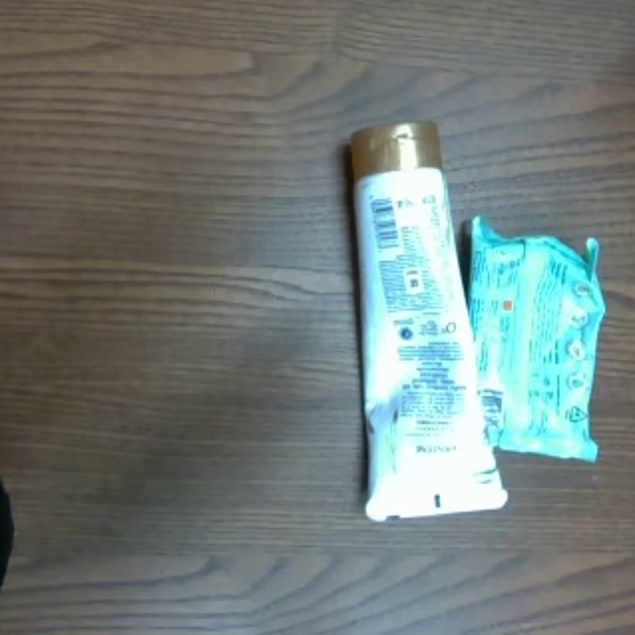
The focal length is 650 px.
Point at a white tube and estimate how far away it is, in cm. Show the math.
Position in the image: (430, 462)
Endpoints: (397, 124), (437, 512)
Apparent size = √((437 − 397)² + (512 − 124)²) = 390 px
Physical size ≈ 20.7 cm
Depth = focal length × physical size / apparent size = 650 × 20.7 / 390 = 34.5 cm
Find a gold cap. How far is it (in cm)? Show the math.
Position in the image: (401, 146)
Endpoints: (352, 155), (439, 142)
Apparent size = √((439 − 352)² + (155 − 142)²) = 88 px
Physical size ≈ 4.6 cm
Depth = focal length × physical size / apparent size = 650 × 4.6 / 88 = 34.0 cm
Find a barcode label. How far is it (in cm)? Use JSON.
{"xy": [383, 208], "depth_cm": 33.2}
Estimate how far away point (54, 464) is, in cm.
34.8
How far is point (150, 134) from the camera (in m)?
0.359
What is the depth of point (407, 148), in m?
0.331
